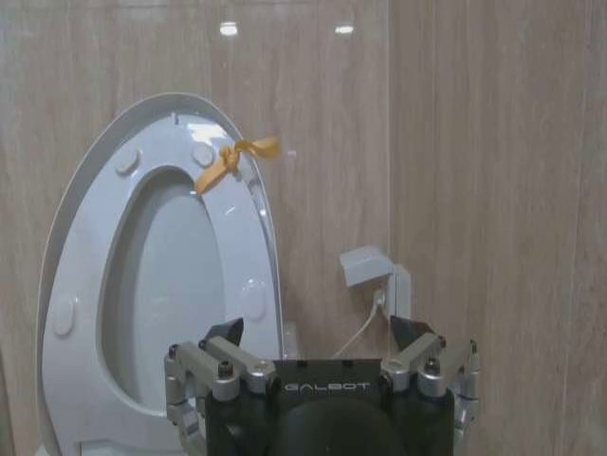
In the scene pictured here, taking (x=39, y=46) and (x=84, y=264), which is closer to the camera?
(x=84, y=264)

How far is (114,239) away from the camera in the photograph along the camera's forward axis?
1.653 feet

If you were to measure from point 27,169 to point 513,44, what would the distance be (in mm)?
1026

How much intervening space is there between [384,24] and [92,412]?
2.835 feet

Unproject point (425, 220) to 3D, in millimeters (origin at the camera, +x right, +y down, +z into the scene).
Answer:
(230, -16, 598)

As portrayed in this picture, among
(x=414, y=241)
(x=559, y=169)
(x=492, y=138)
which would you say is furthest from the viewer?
(x=414, y=241)

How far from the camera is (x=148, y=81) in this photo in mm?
762

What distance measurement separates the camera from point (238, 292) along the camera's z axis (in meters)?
0.480

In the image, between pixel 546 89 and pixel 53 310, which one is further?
pixel 53 310

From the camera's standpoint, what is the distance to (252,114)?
0.786m

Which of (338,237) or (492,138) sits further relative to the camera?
(338,237)

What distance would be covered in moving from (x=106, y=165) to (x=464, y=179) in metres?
0.593

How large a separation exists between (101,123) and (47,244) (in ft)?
1.163

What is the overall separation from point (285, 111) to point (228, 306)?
451 mm

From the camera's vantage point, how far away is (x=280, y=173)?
2.628ft

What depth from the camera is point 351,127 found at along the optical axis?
79.7 cm

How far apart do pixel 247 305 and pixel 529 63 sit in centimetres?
42.6

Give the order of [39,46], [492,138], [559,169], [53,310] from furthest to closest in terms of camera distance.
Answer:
[39,46]
[53,310]
[492,138]
[559,169]

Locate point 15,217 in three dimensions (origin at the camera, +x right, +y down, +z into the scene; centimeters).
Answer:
(-73.6, -2.6, 75.5)

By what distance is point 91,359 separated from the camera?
46.7 centimetres

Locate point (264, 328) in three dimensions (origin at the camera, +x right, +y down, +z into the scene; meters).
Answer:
(-0.067, 0.110, 0.466)

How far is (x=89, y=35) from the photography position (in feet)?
2.443

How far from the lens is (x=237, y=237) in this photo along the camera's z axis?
0.497m
